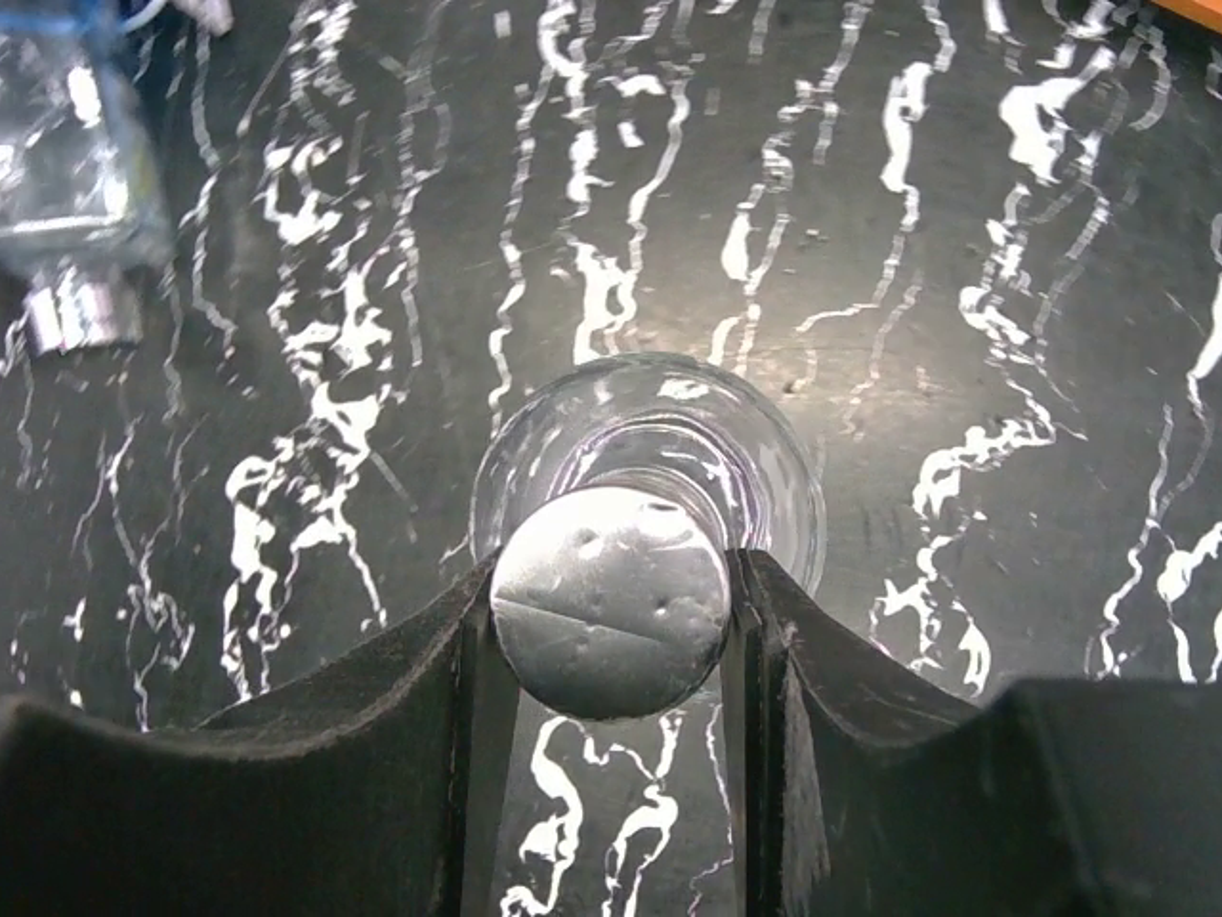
<question>is the silver cap at column 611, row 587 over 8 cm wide</question>
<answer>no</answer>
